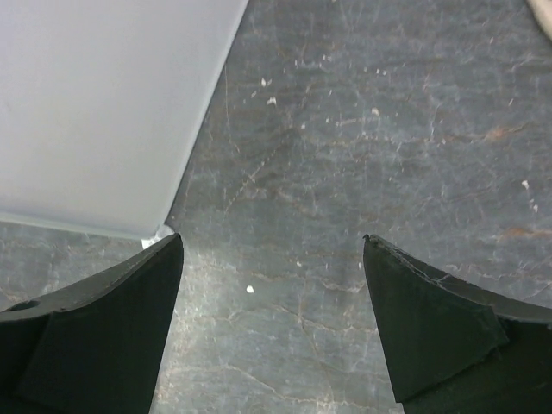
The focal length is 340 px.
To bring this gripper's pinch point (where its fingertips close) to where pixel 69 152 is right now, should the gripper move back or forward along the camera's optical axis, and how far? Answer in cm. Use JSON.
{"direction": "forward", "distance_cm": 5.6}

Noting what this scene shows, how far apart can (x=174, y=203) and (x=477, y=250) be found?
30.9 cm

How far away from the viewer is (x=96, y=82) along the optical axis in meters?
0.21

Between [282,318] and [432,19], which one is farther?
[432,19]

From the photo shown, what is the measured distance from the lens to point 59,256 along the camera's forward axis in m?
0.37

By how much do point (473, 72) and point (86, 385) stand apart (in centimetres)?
41.4

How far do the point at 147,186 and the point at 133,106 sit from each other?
7.8cm

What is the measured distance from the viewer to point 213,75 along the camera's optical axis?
0.37m

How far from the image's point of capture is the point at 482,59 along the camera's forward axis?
0.35 meters

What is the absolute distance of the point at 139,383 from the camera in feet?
0.34

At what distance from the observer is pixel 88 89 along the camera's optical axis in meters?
0.21

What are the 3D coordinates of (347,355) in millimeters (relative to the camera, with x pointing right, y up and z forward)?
(67, -140, 317)

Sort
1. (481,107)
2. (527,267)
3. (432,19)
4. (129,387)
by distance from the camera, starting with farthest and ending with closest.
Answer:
(432,19), (481,107), (527,267), (129,387)

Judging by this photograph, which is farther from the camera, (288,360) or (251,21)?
(251,21)

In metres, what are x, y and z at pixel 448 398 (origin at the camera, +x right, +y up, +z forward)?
(0.042, -0.046, 0.081)

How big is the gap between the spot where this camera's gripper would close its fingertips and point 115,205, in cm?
17.0

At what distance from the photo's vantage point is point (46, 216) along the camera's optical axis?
201 millimetres

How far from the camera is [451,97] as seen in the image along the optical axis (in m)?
0.35

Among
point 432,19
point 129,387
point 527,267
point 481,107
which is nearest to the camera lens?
point 129,387

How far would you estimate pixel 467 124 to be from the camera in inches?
13.45

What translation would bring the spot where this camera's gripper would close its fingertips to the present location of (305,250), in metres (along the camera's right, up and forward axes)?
(0.032, -0.026, 0.190)

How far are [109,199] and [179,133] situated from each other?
10.9 centimetres

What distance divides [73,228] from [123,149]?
0.07 metres

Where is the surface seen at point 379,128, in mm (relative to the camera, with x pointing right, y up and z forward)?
(109, 83, 352)

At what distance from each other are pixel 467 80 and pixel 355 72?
0.12 metres

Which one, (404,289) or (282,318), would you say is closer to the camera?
(404,289)

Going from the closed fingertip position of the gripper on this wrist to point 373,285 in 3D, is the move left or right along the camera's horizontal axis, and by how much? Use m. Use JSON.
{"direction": "right", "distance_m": 0.041}
